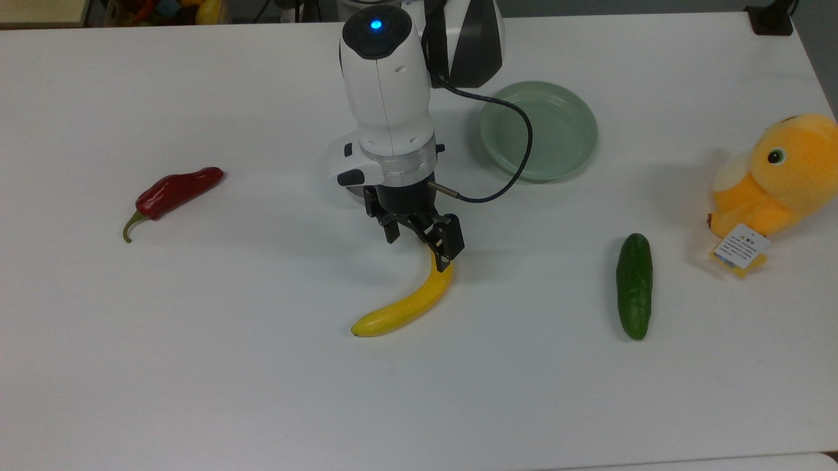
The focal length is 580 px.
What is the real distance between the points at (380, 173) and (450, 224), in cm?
11.8
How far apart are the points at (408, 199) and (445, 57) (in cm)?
16.6
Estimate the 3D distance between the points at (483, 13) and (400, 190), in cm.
21.2
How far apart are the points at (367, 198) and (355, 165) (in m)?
0.140
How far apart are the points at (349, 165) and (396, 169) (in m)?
0.054
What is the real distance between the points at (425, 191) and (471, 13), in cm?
20.4
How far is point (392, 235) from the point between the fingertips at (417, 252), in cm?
4.5
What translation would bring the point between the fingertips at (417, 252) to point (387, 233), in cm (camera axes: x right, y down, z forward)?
-4.1, -2.8, 0.0
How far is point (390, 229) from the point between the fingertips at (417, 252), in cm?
5.0
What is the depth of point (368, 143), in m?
0.631
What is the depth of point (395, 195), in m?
0.687
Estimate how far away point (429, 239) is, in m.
0.748
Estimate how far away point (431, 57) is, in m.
0.634
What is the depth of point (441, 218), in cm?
72.1
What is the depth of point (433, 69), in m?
0.644
